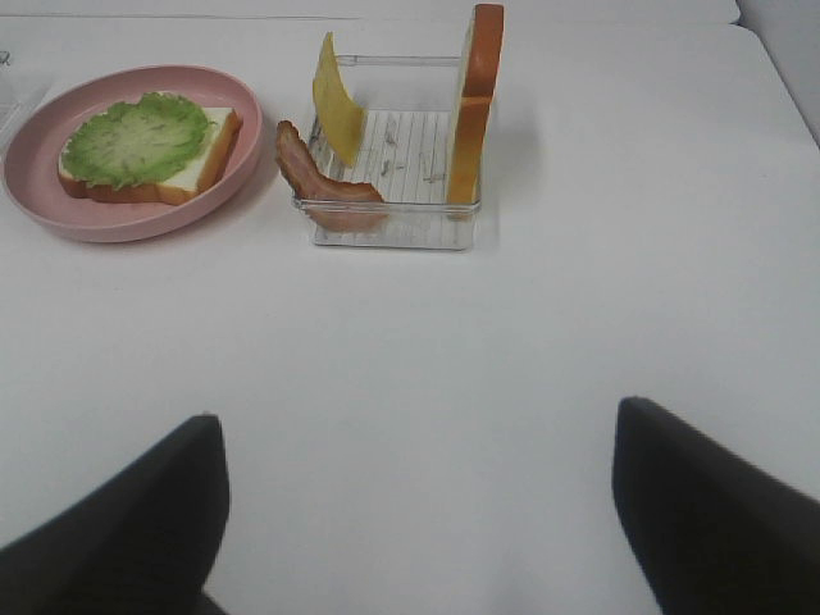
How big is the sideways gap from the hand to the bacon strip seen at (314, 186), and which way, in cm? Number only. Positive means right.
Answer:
-6.0
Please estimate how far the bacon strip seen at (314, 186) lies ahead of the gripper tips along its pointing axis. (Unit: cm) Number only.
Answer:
34.5
